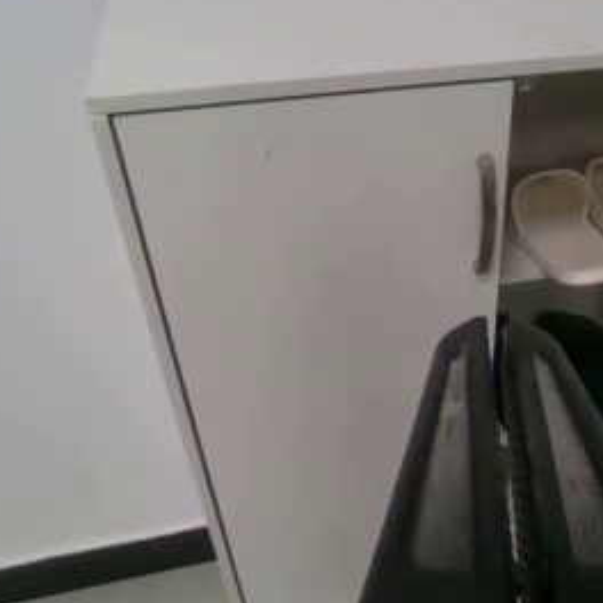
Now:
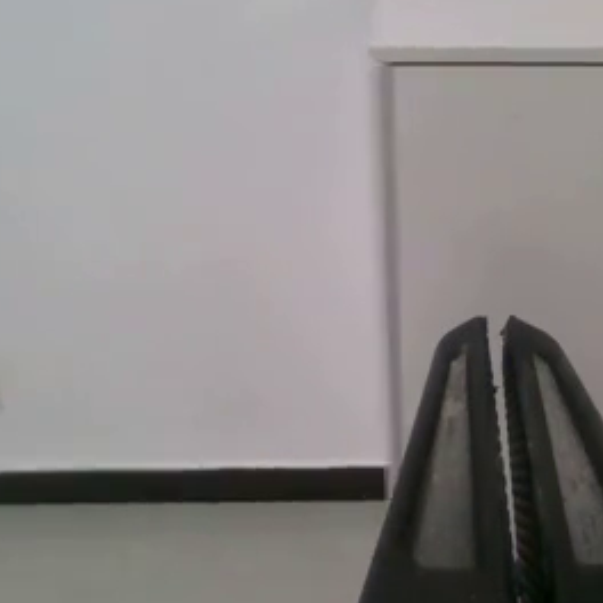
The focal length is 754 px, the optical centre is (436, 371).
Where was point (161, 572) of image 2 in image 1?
out of view
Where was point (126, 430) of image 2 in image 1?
out of view
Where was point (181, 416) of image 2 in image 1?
out of view
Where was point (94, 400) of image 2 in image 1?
out of view
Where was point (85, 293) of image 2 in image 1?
out of view
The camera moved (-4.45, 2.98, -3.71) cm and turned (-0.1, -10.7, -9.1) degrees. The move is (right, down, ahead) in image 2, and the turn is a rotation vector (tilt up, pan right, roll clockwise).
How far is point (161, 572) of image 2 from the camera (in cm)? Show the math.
Match in image 1: out of view, so can't triangulate
Depth: about 97.2 cm
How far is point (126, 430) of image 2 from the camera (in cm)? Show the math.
Match in image 1: out of view, so can't triangulate
Depth: about 96.3 cm
